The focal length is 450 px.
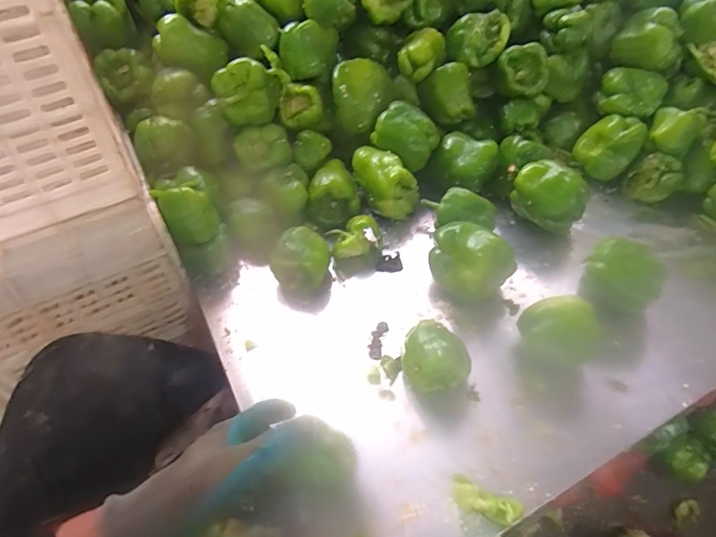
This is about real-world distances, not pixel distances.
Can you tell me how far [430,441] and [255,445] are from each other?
214 mm

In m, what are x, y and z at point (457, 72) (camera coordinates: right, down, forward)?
(0.153, -0.301, 0.701)

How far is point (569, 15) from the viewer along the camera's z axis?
699mm

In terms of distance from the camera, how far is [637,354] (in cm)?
55.6

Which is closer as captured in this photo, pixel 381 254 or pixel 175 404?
pixel 175 404

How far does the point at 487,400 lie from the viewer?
1.723 feet

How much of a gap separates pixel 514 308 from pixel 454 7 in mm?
480

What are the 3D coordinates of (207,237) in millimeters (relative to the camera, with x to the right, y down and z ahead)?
(-199, -40, 600)

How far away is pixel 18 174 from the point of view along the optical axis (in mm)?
458

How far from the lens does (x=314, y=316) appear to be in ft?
1.996

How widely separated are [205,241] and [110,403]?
22.9 centimetres

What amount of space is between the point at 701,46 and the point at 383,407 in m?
0.762

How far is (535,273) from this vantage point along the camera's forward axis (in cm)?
65.6

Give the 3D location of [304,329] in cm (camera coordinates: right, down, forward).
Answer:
(-7.0, 7.9, 59.1)

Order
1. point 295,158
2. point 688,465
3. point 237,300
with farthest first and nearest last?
point 688,465 → point 295,158 → point 237,300

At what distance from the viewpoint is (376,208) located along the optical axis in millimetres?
689

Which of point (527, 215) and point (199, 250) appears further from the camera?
point (527, 215)

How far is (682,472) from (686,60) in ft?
2.301

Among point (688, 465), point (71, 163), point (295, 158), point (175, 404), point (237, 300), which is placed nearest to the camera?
point (71, 163)

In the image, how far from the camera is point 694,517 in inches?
30.95

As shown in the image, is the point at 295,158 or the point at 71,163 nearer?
the point at 71,163

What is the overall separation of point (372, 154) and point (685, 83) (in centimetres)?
51.2

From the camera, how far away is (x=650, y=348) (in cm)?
56.2
